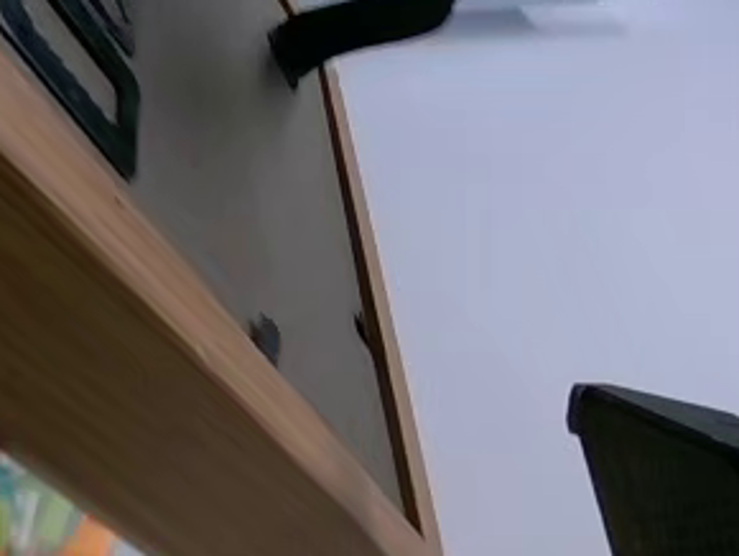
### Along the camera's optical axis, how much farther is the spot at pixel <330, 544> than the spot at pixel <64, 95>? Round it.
2 cm

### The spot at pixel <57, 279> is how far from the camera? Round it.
7 cm

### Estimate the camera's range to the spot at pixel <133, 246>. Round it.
8 cm

